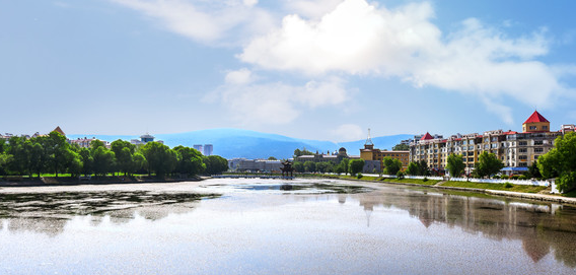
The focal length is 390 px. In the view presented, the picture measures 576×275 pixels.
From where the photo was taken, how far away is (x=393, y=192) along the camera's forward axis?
79125 millimetres

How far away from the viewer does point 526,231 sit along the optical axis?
27989 millimetres

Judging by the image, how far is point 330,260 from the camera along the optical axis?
1827cm

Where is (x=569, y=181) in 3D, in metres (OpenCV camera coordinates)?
(41.31, 6.48, 57.73)

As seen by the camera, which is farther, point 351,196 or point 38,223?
point 351,196

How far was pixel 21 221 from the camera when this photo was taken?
29217mm

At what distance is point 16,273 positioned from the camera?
1521cm

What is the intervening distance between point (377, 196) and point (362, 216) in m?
31.2

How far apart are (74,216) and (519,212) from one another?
43865 millimetres

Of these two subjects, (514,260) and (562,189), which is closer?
(514,260)

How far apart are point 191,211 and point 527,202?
4679 centimetres

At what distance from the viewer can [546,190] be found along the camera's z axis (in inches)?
2552

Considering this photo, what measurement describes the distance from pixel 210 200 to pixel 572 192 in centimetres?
5332

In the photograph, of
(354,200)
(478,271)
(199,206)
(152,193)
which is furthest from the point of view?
(152,193)

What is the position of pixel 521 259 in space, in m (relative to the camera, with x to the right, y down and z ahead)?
(11.44, 5.99, 19.06)

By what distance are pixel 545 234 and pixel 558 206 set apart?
2771cm

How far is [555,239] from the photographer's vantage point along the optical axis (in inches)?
974

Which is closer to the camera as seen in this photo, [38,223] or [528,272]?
[528,272]

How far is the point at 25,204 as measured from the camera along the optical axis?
142 ft

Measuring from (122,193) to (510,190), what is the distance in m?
70.7

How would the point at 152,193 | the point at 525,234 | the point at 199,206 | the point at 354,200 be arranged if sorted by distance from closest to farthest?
the point at 525,234, the point at 199,206, the point at 354,200, the point at 152,193

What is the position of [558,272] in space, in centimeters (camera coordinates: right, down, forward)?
(1155, 579, 1667)

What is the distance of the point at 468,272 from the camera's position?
16.3 meters
